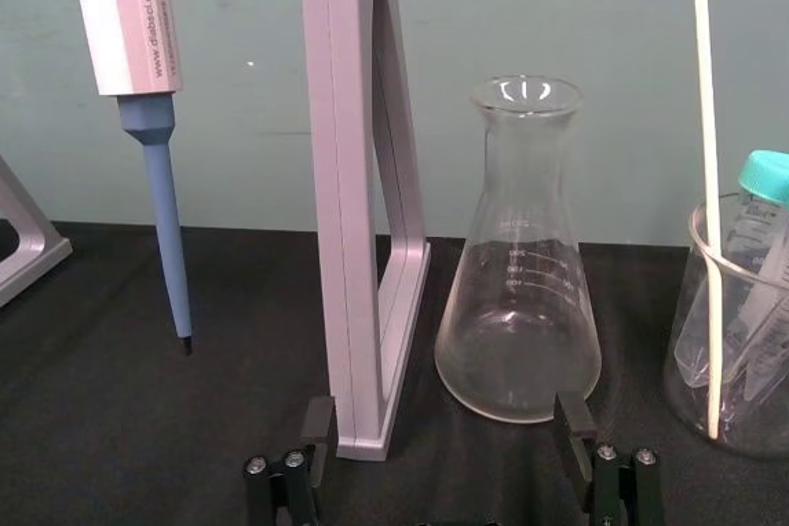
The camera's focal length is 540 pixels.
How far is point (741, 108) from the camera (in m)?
0.567
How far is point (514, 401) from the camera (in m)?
0.247
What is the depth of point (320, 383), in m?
0.289
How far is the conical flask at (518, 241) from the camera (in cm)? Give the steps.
Actual size ≈ 15.7 cm
Opposite edges: (518, 76), (518, 423)
Size in pixels = 423 - 76 = 347 px
Distance = focal length × actual size / size in pixels = 540 × 15.7 / 347 = 24.4 cm
